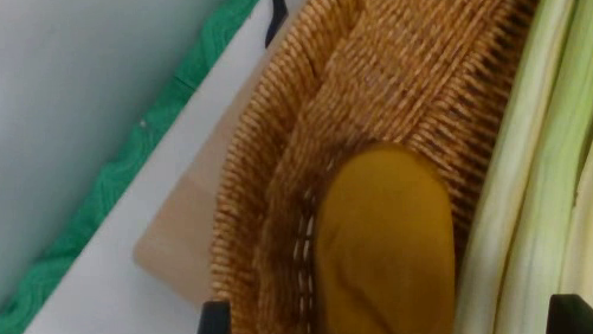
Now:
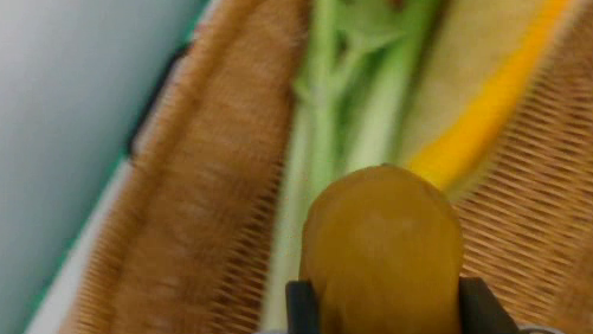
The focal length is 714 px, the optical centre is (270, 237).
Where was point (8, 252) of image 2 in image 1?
[77, 114]
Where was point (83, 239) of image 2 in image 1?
[194, 102]
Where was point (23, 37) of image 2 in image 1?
out of view
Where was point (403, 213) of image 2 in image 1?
out of view
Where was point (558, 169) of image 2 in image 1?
out of view
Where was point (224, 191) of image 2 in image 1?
[418, 52]
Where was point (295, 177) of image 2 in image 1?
[544, 39]
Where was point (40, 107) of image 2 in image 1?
out of view
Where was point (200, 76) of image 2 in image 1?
out of view
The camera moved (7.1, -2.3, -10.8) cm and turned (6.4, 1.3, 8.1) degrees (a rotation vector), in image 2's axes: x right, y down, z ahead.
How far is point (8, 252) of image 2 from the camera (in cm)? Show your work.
In image 1: (77, 114)
Lens distortion: small
Without the rotation = (77, 114) rotated by (-6.4, -1.3, -8.1) degrees = (52, 223)
Parallax in x = 52 - 8 = 44 px
Pixels from centre = 52 - 270 = -218 px
Depth = (focal length × move right - pixels from centre × move ahead) / parallax = (714 × 7.1 - (-218) × (-10.8)) / 44 = (5069.4 - 2354.4) / 44 = 2715 / 44 = 61.7 cm
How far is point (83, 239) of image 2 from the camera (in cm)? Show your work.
In image 1: (194, 102)
Lens distortion: small
Without the rotation = (194, 102) rotated by (-6.4, -1.3, -8.1) degrees = (166, 196)
Parallax in x = 166 - 83 = 83 px
Pixels from centre = 166 - 270 = -104 px
Depth = (focal length × move right - pixels from centre × move ahead) / parallax = (714 × 7.1 - (-104) × (-10.8)) / 83 = (5069.4 - 1123.2) / 83 = 3946.2 / 83 = 47.5 cm
